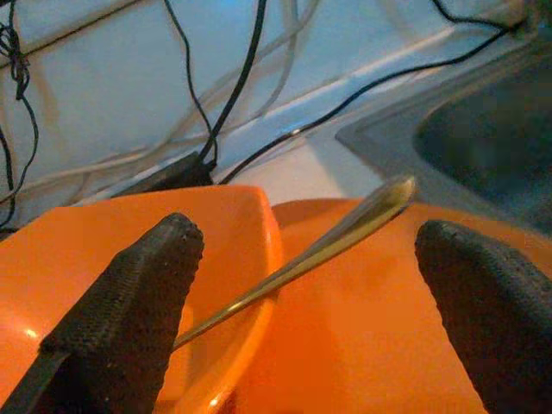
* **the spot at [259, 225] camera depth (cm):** 16.8
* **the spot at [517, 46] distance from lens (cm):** 38.4
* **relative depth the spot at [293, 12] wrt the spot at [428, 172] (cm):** 11.5
